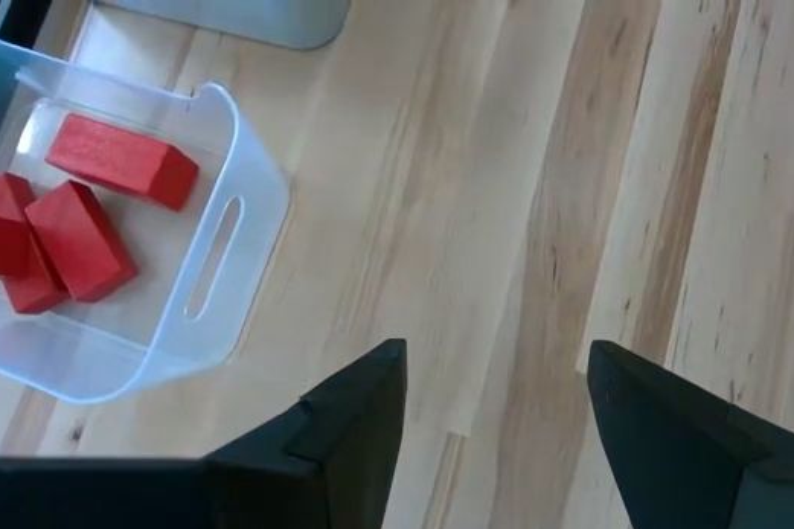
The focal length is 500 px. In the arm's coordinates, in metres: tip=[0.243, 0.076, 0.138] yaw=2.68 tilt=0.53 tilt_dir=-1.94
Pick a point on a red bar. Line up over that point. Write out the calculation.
Red bar: pixel (3, 195)
Spot straight below the gripper: (498, 365)
Offset right in the picture: about -0.267 m
Offset up in the picture: about 0.090 m
Picture right, in the arm's axes = (cos(yaw), sin(yaw)) = (cos(2.68), sin(2.68)) = (-0.895, 0.445)
Picture up, in the arm's axes = (-sin(yaw), cos(yaw)) = (-0.445, -0.895)
Move = offset right * picture right + offset up * picture up = -0.267 * (-0.895, 0.445) + 0.090 * (-0.445, -0.895) = (0.199, -0.199) m
New position = tip + move = (0.243, 0.076) + (0.199, -0.199) = (0.442, -0.123) m
Distance to move = sqrt(0.199^2 + (-0.199)^2) = 0.281 m
Lined up before the move (within 0.02 m)? 0.281 >= 0.02, so no
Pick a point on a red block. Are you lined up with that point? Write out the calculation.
Red block: pixel (108, 154)
Spot straight below the gripper: (498, 365)
Offset right in the picture: about -0.201 m
Offset up in the picture: about 0.108 m
Picture right, in the arm's axes = (cos(yaw), sin(yaw)) = (cos(2.68), sin(2.68)) = (-0.895, 0.445)
Picture up, in the arm's axes = (-sin(yaw), cos(yaw)) = (-0.445, -0.895)
Move = offset right * picture right + offset up * picture up = -0.201 * (-0.895, 0.445) + 0.108 * (-0.445, -0.895) = (0.132, -0.186) m
New position = tip + move = (0.243, 0.076) + (0.132, -0.186) = (0.375, -0.110) m
Distance to move = sqrt(0.132^2 + (-0.186)^2) = 0.228 m
Lined up (within 0.02 m)? 0.228 >= 0.02, so no
